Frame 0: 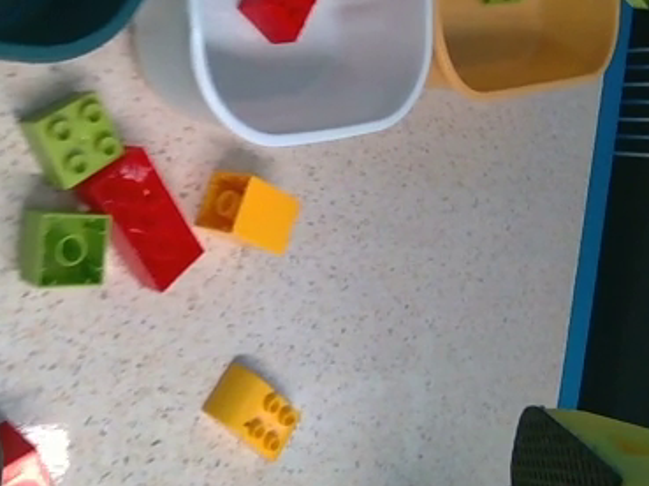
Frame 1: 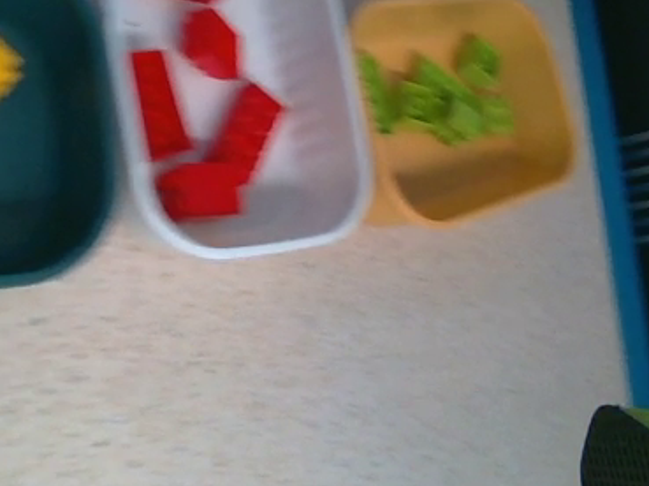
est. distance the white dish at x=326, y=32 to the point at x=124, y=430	272 millimetres.
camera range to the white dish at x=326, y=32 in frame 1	440 millimetres.
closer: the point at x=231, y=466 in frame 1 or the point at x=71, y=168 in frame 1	The point at x=71, y=168 in frame 1.
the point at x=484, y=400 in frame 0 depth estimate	607 millimetres.
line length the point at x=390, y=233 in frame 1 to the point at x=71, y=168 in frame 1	262 millimetres.
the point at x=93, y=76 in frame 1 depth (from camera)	327 millimetres.
